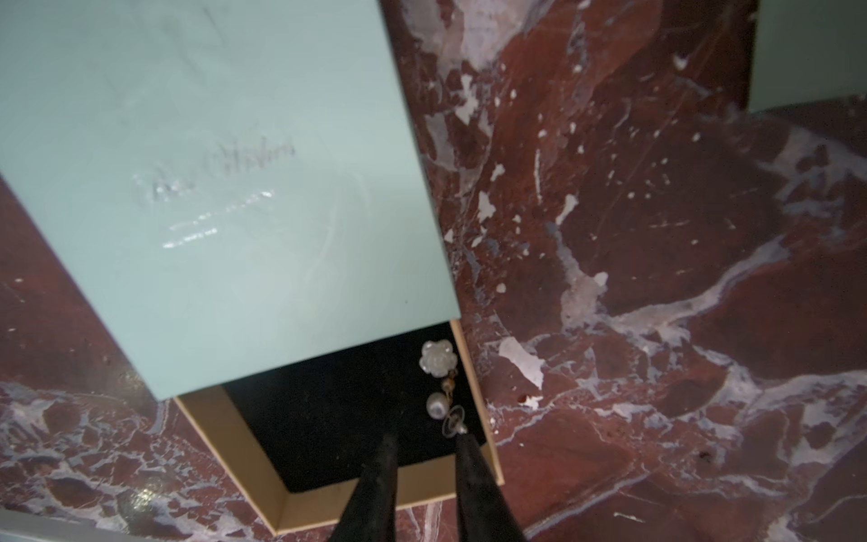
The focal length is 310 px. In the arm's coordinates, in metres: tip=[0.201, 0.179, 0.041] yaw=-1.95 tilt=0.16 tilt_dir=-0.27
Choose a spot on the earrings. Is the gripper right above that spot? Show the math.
Earrings: at (439, 371)
Where the gripper would land: (426, 415)
Offset right in the picture ≈ 0.004 m
Offset up in the picture ≈ 0.020 m
Picture right, in the arm's axes = (cos(yaw), sin(yaw)) = (cos(-1.95), sin(-1.95)) = (-0.370, -0.929)
Picture up, in the arm's axes = (-sin(yaw), cos(yaw)) = (0.929, -0.370)
Move = offset right × picture right + offset up × picture up = 0.004 × (-0.370, -0.929) + 0.020 × (0.929, -0.370) = (0.017, -0.011) m
Goal = tip + move = (0.201, 0.179) + (0.017, -0.011) = (0.218, 0.168) m
Length of the move = √(0.017² + (-0.011)²) = 0.02025 m
Lined up (within 0.02 m)? 0.02025 ≥ 0.02, so no
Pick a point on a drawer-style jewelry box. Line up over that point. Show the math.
Drawer-style jewelry box: at (225, 187)
Where the gripper would land: (426, 415)
Offset right in the picture ≈ -0.046 m
Offset up in the picture ≈ 0.073 m
Picture right, in the arm's axes = (cos(yaw), sin(yaw)) = (cos(-1.95), sin(-1.95)) = (-0.370, -0.929)
Picture up, in the arm's axes = (-sin(yaw), cos(yaw)) = (0.929, -0.370)
Move = offset right × picture right + offset up × picture up = -0.046 × (-0.370, -0.929) + 0.073 × (0.929, -0.370) = (0.085, 0.016) m
Goal = tip + move = (0.201, 0.179) + (0.085, 0.016) = (0.286, 0.195) m
Length of the move = √(0.085² + 0.016²) = 0.086 m
Lined up to begin with (within 0.02 m)? 0.086 ≥ 0.02, so no
